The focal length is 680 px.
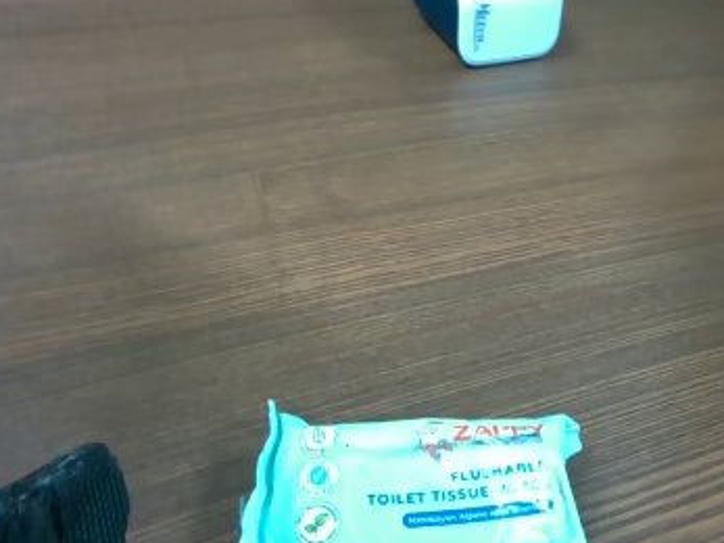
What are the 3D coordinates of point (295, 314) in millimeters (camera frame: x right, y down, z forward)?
(-29, 19, 321)

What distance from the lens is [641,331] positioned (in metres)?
0.314

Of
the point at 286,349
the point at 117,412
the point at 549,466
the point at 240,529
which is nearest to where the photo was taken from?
the point at 549,466

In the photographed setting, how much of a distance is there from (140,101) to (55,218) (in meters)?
0.110

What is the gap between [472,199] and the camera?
381mm

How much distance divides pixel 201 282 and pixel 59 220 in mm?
85

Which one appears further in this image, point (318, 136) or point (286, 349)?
point (318, 136)

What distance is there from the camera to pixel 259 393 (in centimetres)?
29.1

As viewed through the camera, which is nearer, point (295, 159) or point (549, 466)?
point (549, 466)

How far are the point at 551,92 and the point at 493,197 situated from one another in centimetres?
13.3

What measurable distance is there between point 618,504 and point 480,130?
255 mm

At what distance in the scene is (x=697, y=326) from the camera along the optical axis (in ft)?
1.039

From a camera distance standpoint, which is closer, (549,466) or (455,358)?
(549,466)

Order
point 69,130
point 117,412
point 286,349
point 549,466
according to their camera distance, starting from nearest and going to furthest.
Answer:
1. point 549,466
2. point 117,412
3. point 286,349
4. point 69,130

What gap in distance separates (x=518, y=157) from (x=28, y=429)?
0.286 metres

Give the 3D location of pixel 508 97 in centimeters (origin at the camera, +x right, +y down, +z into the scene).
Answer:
(10.2, -12.2, 46.1)

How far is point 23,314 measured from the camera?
321 millimetres

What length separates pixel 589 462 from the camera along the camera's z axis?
0.874 feet

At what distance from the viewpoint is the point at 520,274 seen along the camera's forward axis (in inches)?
13.37

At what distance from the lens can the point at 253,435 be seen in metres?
0.277

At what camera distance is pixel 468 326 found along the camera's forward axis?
316mm

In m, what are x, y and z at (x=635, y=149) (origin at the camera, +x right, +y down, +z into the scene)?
(0.180, -0.080, 0.422)

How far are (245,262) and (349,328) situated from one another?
2.58 inches
